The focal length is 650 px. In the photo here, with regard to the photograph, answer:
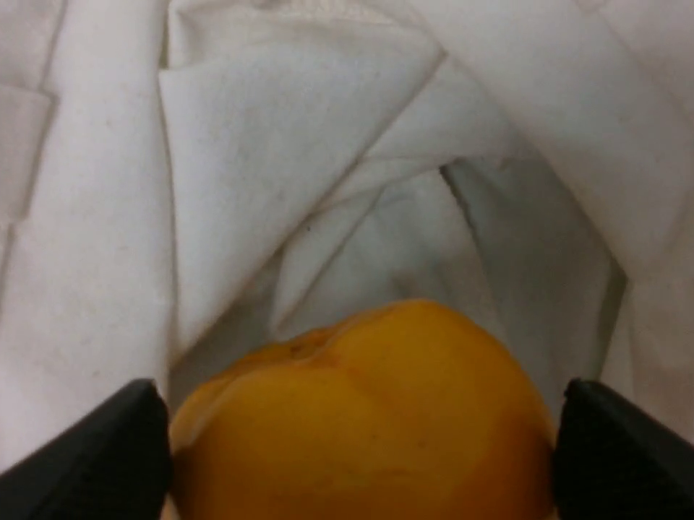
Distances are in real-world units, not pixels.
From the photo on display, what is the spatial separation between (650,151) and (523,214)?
0.05 meters

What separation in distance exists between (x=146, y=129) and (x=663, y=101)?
0.327 feet

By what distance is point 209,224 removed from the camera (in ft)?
0.44

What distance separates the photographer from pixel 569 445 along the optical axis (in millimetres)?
111

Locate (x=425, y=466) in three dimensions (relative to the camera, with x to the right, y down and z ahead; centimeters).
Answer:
(1.2, 3.2, 10.0)

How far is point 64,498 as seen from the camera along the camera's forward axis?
0.264 ft

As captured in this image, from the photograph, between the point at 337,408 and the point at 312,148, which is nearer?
the point at 337,408

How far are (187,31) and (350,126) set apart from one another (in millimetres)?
37

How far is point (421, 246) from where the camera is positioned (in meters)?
0.17

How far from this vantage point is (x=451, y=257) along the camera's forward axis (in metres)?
0.17

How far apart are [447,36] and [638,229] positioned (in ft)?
0.18

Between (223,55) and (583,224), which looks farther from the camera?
(583,224)

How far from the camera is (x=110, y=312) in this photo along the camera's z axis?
0.425 ft

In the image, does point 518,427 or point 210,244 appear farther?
point 210,244

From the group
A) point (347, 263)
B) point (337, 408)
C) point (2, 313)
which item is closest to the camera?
point (337, 408)

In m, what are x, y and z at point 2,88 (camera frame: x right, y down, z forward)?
(-0.060, -0.030, 0.114)

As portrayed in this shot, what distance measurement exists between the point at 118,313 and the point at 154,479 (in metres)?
0.04

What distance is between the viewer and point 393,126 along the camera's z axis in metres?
0.15

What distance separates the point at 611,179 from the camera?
13.5 cm

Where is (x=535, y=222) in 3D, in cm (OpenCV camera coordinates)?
(5.0, -1.0, 17.3)

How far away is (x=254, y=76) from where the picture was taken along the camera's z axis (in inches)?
5.02

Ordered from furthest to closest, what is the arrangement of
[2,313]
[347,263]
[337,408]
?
[347,263], [2,313], [337,408]

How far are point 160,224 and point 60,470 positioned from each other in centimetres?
5.7
